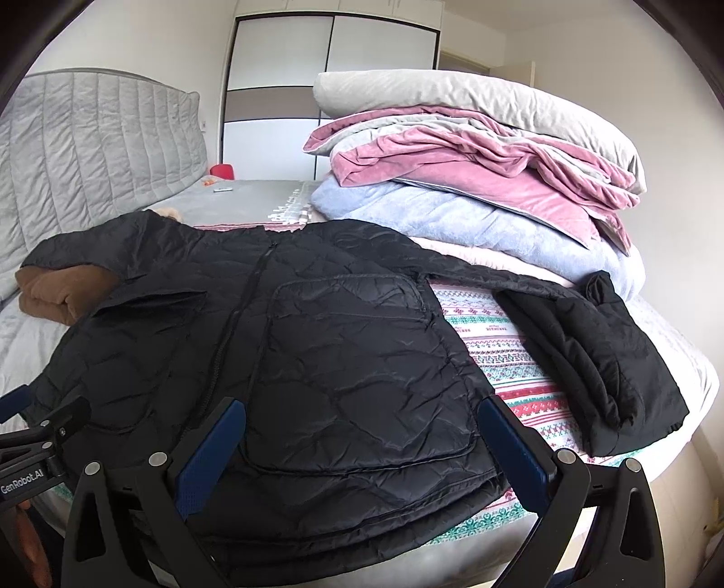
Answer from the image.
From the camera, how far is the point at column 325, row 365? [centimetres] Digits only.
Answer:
27
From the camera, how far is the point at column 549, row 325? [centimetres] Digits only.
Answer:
34
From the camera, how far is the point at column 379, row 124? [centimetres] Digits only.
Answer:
55
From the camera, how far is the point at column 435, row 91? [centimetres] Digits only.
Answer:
46
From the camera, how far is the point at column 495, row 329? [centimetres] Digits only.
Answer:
41
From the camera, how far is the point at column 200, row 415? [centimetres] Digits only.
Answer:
19
